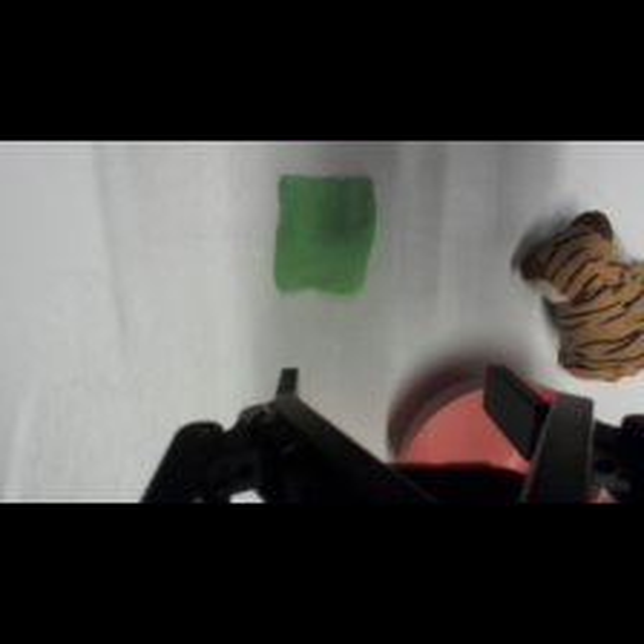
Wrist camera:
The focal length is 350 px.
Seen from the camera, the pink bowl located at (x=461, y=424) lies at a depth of 342mm.
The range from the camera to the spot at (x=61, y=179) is 296mm.
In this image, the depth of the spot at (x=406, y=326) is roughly 326mm.
